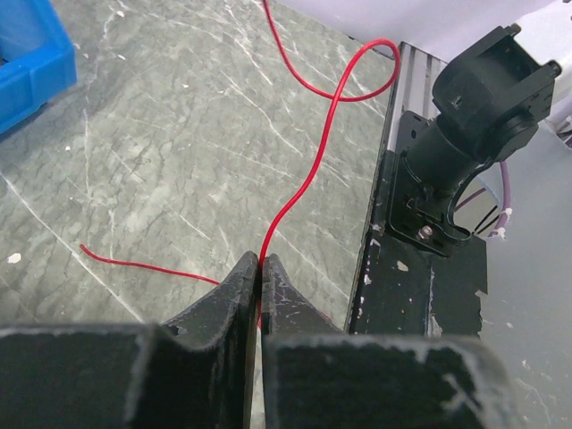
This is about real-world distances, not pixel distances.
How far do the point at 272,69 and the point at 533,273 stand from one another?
1.176ft

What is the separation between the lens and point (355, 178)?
1.283ft

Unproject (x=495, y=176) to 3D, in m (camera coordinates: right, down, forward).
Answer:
(0.256, -0.046, 0.473)

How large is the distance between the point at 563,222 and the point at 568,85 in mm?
241

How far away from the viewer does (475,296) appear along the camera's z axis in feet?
1.15

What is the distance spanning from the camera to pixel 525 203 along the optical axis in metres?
0.47

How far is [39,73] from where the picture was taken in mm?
262

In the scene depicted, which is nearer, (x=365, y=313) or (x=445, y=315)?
(x=365, y=313)

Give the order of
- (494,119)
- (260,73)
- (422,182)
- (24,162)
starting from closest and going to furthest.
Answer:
(24,162) → (494,119) → (422,182) → (260,73)

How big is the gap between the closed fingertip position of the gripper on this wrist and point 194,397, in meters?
0.10

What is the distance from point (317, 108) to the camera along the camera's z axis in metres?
0.44

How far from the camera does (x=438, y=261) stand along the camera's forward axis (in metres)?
0.36

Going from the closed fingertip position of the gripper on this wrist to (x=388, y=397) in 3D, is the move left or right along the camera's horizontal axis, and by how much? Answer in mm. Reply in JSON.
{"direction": "right", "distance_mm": 18}

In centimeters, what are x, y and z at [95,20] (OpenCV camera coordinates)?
(-19.8, -20.1, 39.3)

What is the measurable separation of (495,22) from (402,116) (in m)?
0.24

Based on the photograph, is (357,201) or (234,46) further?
(234,46)

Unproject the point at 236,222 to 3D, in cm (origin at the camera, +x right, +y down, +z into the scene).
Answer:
(-4.0, 0.7, 31.0)

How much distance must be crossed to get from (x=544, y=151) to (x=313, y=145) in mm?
388

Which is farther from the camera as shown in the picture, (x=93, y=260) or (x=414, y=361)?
(x=93, y=260)

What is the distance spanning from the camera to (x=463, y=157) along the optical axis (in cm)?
35.3

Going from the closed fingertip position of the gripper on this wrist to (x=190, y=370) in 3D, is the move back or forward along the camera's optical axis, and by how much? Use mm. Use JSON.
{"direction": "back", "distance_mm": 105}

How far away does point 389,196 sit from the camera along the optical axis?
38.5 cm

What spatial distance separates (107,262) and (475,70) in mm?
315

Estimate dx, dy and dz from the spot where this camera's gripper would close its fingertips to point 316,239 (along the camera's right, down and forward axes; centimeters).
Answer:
(3.5, 0.2, 18.0)

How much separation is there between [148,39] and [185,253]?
257 millimetres

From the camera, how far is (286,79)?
1.467ft

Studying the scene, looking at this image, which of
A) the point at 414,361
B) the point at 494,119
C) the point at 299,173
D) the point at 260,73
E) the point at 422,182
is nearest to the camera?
the point at 414,361
